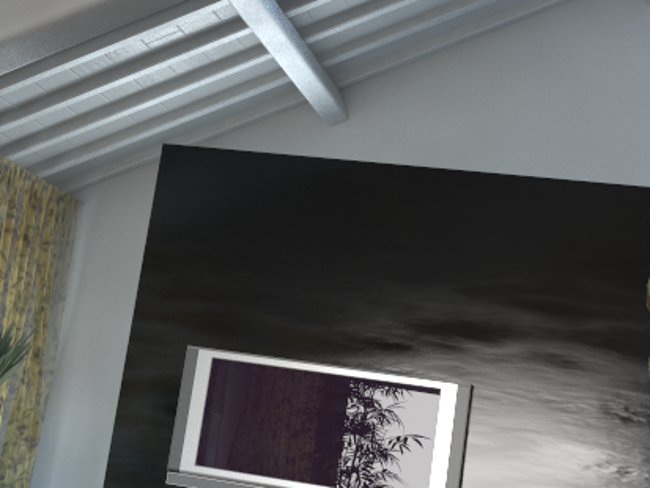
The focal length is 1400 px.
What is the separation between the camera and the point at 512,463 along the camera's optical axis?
622 cm

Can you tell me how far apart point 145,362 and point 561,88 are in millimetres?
3083

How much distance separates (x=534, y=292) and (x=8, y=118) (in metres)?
2.98

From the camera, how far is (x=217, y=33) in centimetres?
724

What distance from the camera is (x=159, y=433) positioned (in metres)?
6.59

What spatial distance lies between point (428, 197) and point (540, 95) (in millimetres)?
1982

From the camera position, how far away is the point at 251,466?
6412 millimetres

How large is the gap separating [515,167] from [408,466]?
2.50 meters

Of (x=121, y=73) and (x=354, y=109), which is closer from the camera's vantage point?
(x=121, y=73)

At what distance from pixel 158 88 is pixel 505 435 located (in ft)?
9.30

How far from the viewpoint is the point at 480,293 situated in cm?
639

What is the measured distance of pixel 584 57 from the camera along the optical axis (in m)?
8.21

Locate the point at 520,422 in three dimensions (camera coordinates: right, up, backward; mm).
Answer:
(851, -778, -6242)

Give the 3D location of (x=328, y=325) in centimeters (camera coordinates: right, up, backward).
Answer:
(1, -37, -651)

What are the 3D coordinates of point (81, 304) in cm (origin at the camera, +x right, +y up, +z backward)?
(-151, -37, -860)

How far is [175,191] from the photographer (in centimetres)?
681

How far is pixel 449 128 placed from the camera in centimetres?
831

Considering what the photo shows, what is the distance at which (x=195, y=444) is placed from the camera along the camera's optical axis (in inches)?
255

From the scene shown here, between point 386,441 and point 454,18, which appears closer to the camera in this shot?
point 386,441

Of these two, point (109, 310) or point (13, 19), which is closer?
point (13, 19)

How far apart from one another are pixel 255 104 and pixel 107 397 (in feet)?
6.52

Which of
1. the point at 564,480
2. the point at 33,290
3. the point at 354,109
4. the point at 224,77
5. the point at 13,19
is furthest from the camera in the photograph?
the point at 33,290

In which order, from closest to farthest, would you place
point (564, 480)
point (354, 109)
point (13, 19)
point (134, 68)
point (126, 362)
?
point (13, 19) < point (564, 480) < point (126, 362) < point (134, 68) < point (354, 109)
